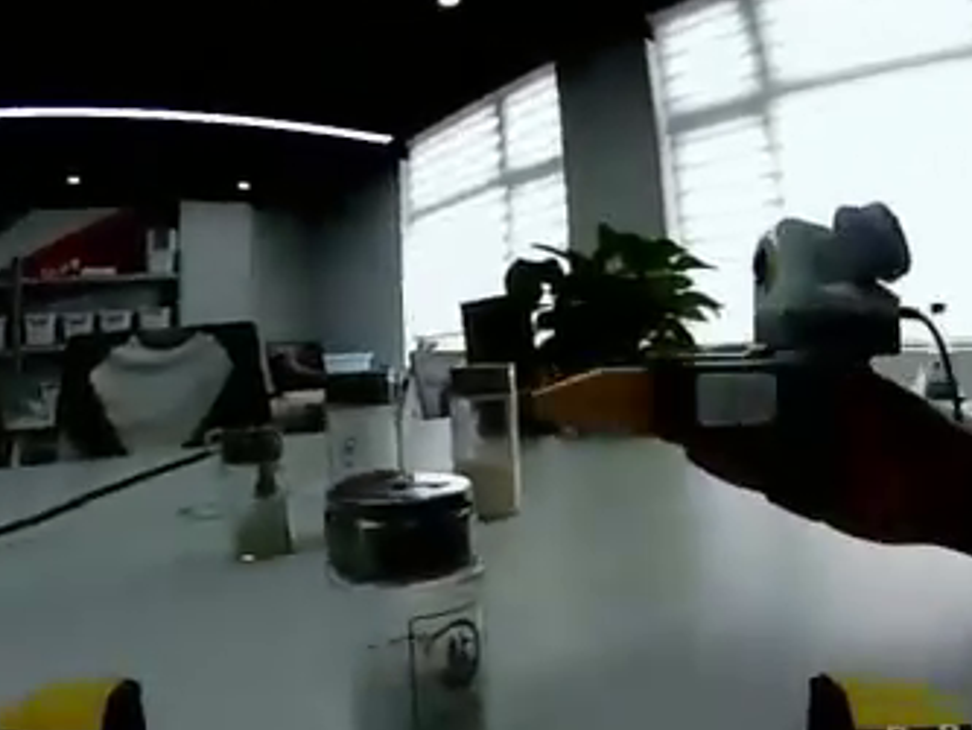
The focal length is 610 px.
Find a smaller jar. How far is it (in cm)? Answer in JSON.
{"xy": [483, 398], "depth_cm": 46.9}
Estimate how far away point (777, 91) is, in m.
2.164
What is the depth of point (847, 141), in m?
1.963
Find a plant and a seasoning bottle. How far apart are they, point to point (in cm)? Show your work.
Plant: pixel (608, 305), depth: about 102.1 cm
Seasoning bottle: pixel (398, 529), depth: about 15.3 cm
Difference across the image: about 32.5 cm
Depth difference = 102.1 - 15.3 = 86.8 cm
Total distance = sqrt(difference across the image^2 + depth difference^2) = sqrt(32.5^2 + 86.8^2) = 92.7 cm
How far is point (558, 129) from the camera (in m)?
3.139
